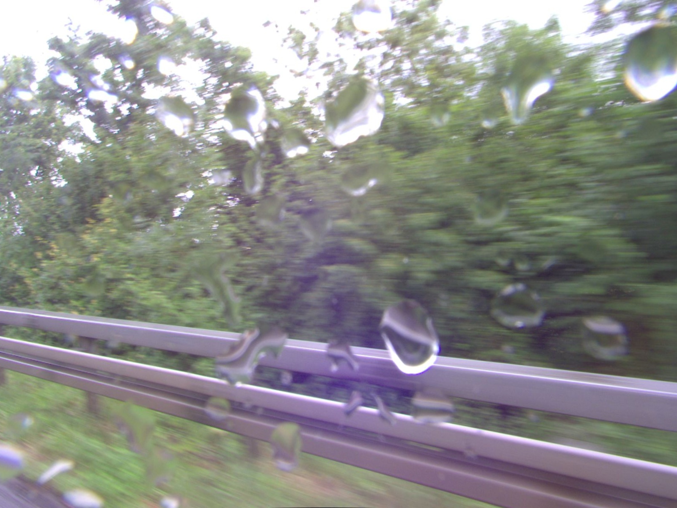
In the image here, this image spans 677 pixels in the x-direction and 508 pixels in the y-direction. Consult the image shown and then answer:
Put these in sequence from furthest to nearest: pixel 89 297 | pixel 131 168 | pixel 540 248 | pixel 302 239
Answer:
pixel 131 168, pixel 89 297, pixel 302 239, pixel 540 248

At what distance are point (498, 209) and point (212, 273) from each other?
13.5 ft

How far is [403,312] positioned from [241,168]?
563 centimetres

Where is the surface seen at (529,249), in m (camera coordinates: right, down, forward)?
(2.14, -0.04, 4.75)

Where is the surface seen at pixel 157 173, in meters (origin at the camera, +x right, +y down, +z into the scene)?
(-3.42, -1.46, 7.76)

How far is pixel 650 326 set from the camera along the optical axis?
3753 mm

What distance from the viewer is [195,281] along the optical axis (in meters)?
5.76

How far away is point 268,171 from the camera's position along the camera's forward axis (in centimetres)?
804

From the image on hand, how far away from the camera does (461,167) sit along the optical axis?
217 inches

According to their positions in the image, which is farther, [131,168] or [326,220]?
[131,168]

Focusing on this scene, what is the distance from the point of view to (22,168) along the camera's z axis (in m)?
8.89

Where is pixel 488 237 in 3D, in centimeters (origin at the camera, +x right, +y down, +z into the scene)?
(189, -20, 535)

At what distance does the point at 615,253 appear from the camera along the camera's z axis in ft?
11.8

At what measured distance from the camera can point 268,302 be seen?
258 inches

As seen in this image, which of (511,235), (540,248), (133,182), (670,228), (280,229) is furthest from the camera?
(133,182)

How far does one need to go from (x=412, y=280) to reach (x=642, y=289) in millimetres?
2283

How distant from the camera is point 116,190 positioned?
849cm

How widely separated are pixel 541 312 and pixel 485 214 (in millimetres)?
1315

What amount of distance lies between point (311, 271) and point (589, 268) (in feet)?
10.4

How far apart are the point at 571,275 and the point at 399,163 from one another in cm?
274

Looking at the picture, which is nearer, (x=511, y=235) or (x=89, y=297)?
(x=511, y=235)

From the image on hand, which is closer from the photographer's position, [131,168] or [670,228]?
[670,228]

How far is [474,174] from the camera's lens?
18.8 ft
